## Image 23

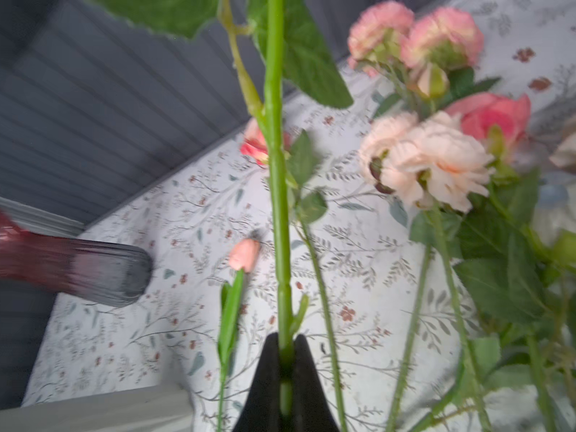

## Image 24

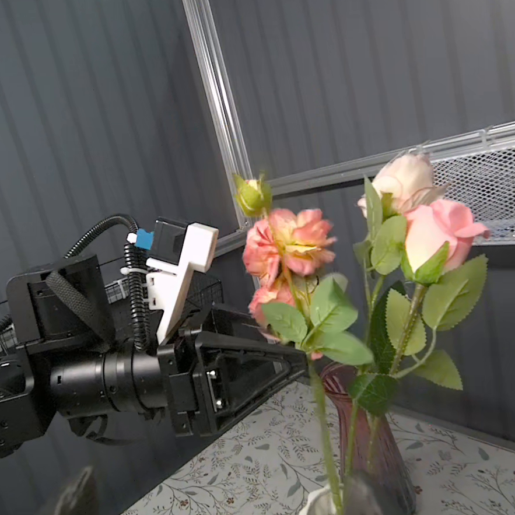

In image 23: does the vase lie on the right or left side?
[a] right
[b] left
b

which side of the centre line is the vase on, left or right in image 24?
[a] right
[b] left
a

